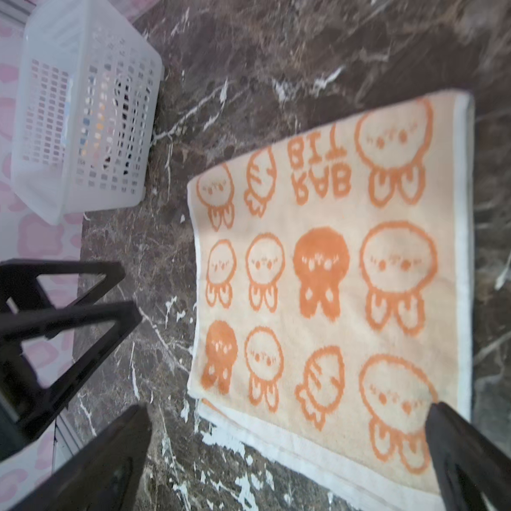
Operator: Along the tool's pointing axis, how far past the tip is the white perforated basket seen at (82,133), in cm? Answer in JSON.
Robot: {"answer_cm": 27.5}
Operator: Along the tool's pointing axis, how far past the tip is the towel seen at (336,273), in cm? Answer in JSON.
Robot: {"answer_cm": 12.0}
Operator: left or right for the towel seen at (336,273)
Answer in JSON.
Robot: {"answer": "right"}
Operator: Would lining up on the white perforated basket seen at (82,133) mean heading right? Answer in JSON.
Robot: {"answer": false}
